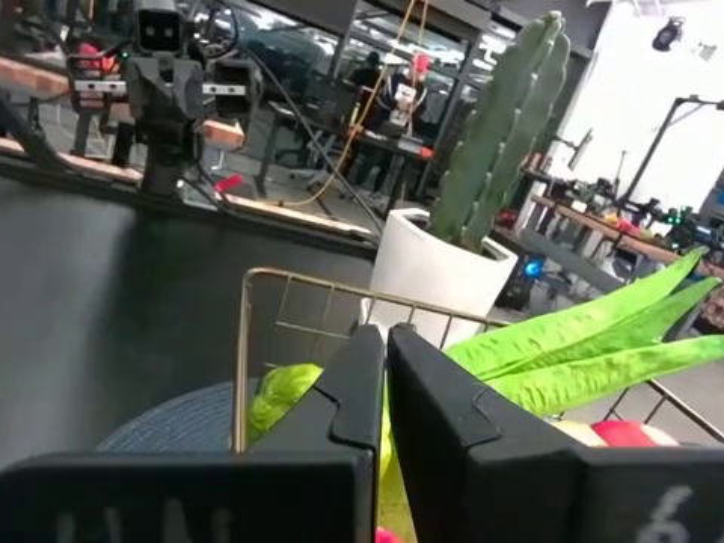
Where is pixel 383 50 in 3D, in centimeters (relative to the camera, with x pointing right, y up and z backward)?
(18.9, 193.0, -425.1)

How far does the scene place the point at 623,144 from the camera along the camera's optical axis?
4.18 m

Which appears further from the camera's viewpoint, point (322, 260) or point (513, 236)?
point (513, 236)

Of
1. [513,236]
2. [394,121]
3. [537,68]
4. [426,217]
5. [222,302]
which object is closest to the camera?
[537,68]

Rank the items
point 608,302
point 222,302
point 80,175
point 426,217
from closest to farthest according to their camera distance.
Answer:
point 608,302
point 222,302
point 426,217
point 80,175

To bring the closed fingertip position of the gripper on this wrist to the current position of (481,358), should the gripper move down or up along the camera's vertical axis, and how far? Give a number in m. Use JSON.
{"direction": "down", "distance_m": 0.032}

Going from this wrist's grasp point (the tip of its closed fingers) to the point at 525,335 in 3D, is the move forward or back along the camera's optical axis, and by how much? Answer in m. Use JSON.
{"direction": "forward", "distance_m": 0.183}

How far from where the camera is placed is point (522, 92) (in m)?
0.44

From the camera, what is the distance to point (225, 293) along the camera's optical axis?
0.52 metres

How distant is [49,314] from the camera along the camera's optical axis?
0.38m

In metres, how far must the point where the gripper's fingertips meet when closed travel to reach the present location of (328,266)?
0.60

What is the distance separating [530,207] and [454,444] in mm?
4403

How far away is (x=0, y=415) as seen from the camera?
276 mm

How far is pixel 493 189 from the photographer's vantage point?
18.48 inches

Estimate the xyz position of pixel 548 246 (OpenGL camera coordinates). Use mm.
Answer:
(1385, 188, -3685)

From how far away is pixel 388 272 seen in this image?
19.88 inches

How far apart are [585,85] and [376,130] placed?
218.4cm

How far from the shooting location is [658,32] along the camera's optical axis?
14.576 feet

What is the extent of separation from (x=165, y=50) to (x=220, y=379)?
0.36m

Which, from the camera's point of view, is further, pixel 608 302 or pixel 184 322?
pixel 184 322

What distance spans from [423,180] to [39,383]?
468.1 centimetres

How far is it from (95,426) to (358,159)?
4356 mm

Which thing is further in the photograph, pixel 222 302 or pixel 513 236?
pixel 513 236

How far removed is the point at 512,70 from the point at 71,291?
0.43 m

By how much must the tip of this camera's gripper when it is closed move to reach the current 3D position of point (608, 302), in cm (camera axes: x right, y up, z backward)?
(14.5, -0.1, -19.7)

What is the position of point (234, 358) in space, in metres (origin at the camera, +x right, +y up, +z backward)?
(-0.108, -0.073, -0.410)

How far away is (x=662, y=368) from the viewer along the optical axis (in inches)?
11.20
